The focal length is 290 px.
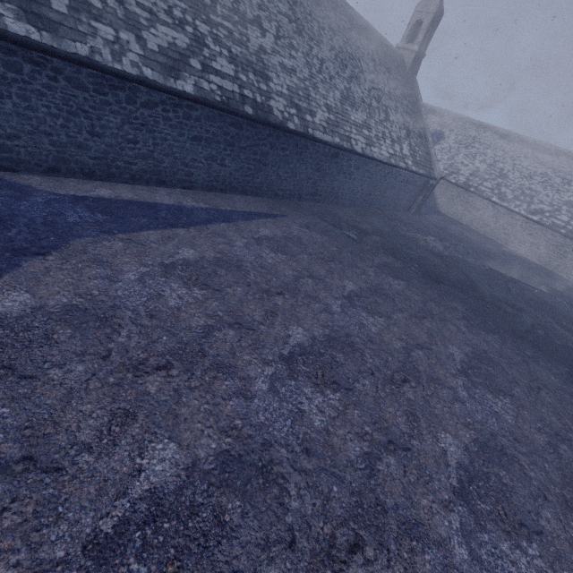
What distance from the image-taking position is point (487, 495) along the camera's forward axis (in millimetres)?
4477

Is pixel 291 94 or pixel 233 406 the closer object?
pixel 233 406

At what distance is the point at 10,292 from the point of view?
438cm

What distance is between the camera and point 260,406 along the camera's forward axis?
433 centimetres

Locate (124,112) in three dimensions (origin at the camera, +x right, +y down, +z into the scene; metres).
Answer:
(-4.37, -4.68, 7.70)

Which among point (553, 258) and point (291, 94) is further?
point (553, 258)

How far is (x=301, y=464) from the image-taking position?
3.85 meters

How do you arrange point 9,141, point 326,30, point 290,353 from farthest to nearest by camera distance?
1. point 326,30
2. point 9,141
3. point 290,353

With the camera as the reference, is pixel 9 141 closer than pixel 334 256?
Yes

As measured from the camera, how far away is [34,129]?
6.84m

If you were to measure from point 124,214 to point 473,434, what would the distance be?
920 centimetres

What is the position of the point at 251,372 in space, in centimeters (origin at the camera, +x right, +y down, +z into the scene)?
(-59, 144, 476)

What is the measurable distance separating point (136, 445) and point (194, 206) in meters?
7.51

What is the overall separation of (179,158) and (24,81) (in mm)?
3802

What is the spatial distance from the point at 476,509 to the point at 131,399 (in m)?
5.18

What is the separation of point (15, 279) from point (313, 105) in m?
12.3

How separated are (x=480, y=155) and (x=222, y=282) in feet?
112

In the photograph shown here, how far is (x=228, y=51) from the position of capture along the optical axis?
952 cm

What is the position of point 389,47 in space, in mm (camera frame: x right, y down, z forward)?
(7050, -16327, 19531)

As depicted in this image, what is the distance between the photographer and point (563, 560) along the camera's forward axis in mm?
4062

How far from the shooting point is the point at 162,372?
4.21 metres

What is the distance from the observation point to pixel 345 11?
52.5ft

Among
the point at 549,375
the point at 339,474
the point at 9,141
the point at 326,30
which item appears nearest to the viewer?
the point at 339,474
